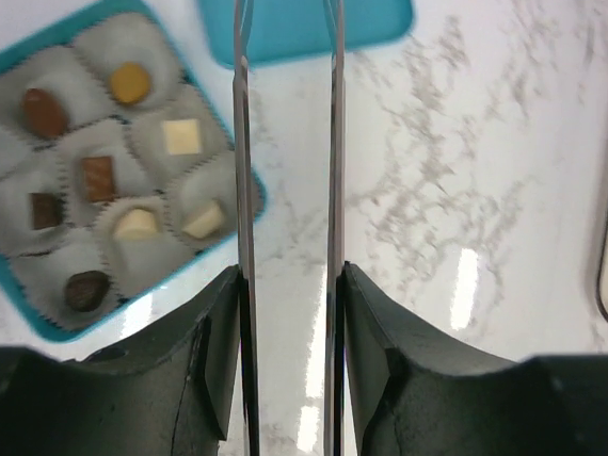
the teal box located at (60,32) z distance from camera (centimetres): 28.7
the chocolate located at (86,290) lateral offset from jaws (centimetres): left: 15.6
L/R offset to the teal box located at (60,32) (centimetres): left: 16.1
